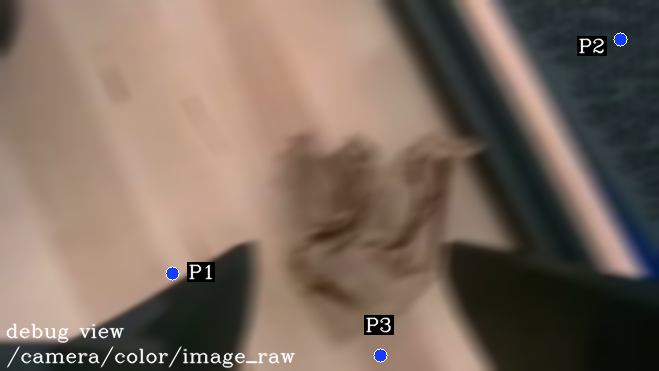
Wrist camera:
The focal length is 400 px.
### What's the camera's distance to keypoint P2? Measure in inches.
approx. 15.7 inches

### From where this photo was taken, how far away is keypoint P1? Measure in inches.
approx. 6.8 inches

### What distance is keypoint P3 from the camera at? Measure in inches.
approx. 6.8 inches

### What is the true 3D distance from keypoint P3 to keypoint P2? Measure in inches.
approx. 16.0 inches

